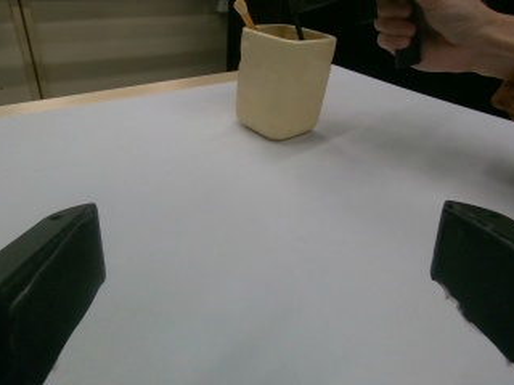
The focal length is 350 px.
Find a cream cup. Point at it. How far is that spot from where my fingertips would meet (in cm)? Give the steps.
Where the fingertips would meet: at (262, 215), depth: about 11.4 cm
Cream cup: at (285, 79), depth: about 35.3 cm
Forward = object depth - fingertip depth = 35.3 - 11.4 = 23.9 cm
Right of the fingertips: about 4.3 cm
Down from the fingertips: about -12.3 cm
Distance = sqrt(forward^2 + right^2 + down^2) = sqrt(23.9^2 + 4.3^2 + (-12.3)^2) = 27.2 cm
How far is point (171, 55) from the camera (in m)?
1.667
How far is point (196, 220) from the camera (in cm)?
27.3
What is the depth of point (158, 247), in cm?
24.4
